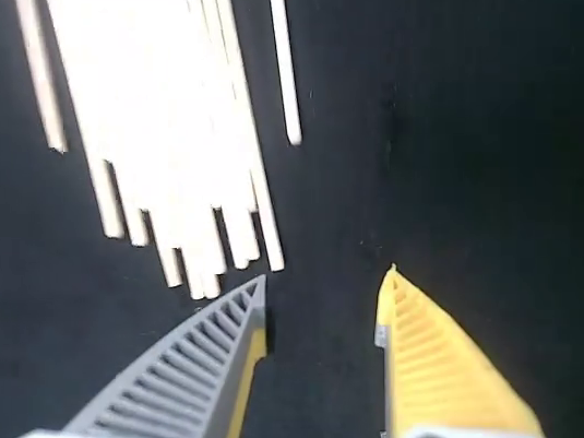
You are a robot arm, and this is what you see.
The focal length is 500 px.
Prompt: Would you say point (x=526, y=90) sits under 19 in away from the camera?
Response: yes

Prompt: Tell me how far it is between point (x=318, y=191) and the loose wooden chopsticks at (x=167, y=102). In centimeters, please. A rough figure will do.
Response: 8

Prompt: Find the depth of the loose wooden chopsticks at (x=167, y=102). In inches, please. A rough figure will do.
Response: 9

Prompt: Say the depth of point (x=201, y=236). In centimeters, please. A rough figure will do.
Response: 23

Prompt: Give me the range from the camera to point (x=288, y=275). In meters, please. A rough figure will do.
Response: 0.22

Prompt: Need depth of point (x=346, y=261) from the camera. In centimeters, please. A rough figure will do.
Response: 22

